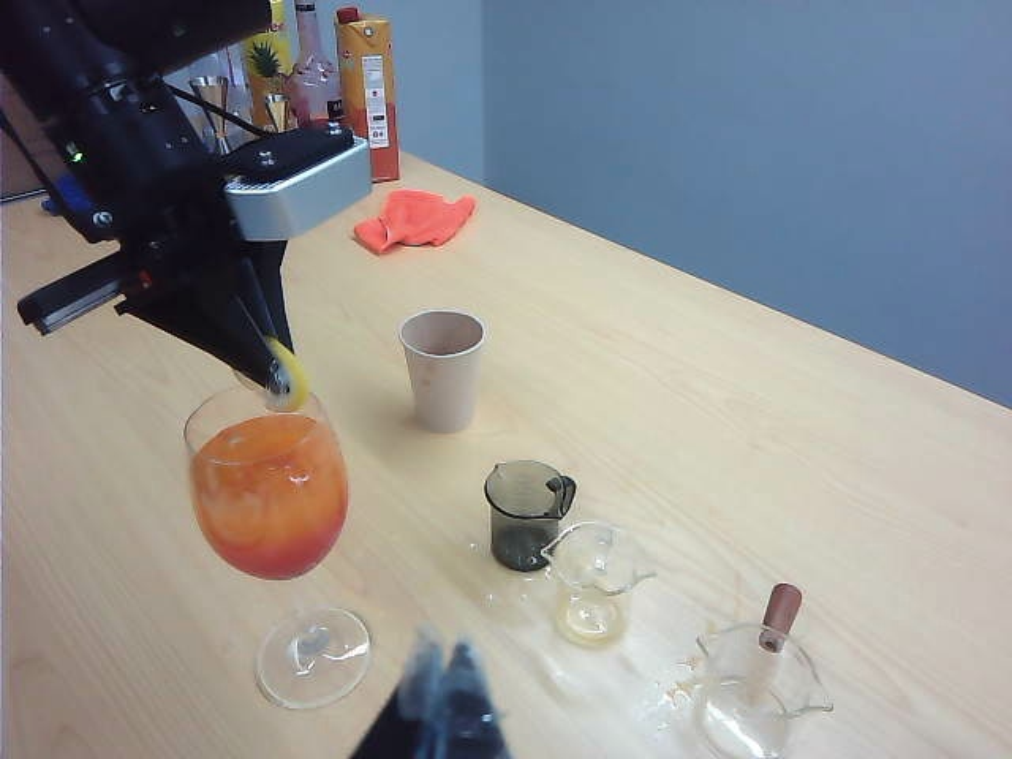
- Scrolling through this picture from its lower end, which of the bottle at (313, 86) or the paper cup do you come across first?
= the paper cup
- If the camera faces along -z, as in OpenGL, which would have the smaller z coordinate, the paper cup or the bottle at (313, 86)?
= the bottle
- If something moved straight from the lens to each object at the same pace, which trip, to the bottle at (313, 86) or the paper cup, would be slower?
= the bottle
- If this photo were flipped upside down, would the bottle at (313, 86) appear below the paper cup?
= yes
